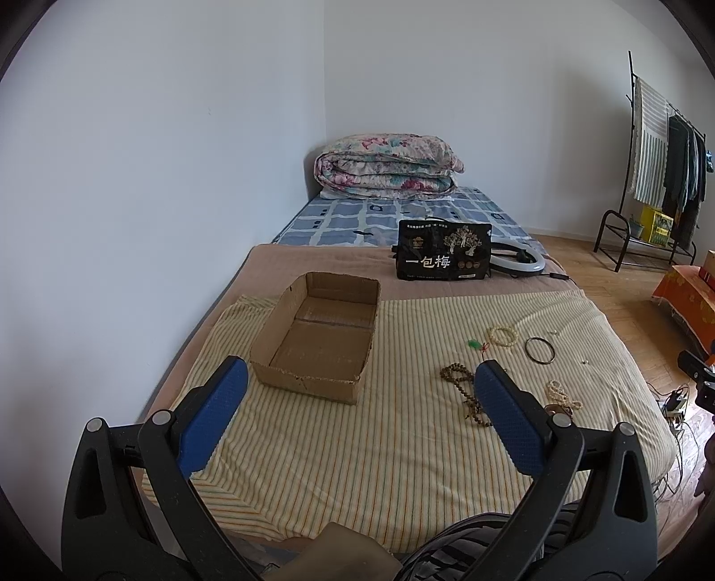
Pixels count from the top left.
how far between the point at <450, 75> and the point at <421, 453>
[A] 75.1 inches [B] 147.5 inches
A
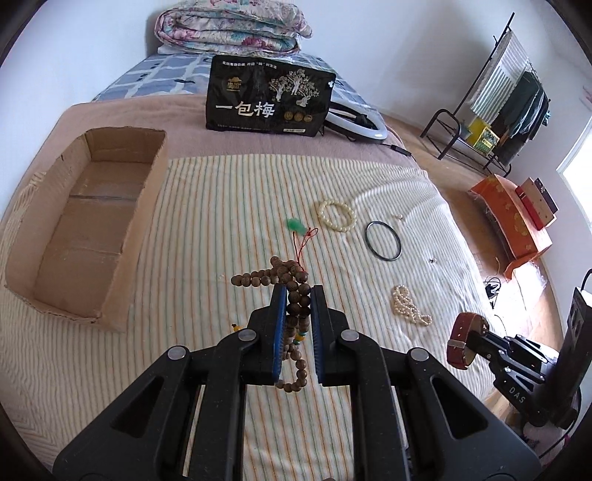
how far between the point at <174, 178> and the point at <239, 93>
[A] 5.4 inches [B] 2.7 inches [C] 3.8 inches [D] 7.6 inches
D
